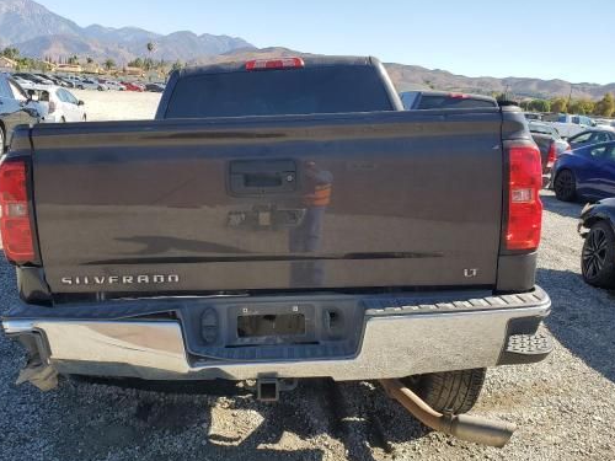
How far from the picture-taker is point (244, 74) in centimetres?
379

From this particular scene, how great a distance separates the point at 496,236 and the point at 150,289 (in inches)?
61.0

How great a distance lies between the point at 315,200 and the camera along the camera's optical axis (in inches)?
91.7

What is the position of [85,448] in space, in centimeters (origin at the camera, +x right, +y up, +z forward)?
(-120, -117, 284)

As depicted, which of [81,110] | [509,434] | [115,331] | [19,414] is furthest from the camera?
[81,110]

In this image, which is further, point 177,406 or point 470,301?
point 177,406

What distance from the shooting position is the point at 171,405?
3302mm

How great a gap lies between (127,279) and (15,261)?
508 mm

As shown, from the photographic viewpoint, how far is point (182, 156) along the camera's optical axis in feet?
7.51

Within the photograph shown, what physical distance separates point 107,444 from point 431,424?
1.72 meters

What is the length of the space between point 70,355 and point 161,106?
2.09 meters

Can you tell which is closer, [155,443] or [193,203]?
[193,203]

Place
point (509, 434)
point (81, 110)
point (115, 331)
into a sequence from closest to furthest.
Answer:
point (115, 331)
point (509, 434)
point (81, 110)

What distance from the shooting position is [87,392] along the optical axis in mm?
3403

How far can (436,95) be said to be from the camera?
9.89m

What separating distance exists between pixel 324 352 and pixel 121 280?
946mm

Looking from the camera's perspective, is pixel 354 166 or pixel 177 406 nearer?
pixel 354 166

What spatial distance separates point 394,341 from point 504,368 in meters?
2.08

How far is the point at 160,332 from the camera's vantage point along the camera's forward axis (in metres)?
2.21

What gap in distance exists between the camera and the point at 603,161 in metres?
11.3

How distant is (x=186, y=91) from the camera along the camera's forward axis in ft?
12.5

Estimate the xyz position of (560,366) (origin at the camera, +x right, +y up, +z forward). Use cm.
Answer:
(186, -101, 410)

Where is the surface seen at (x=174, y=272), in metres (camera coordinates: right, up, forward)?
(-0.59, -0.19, 2.36)
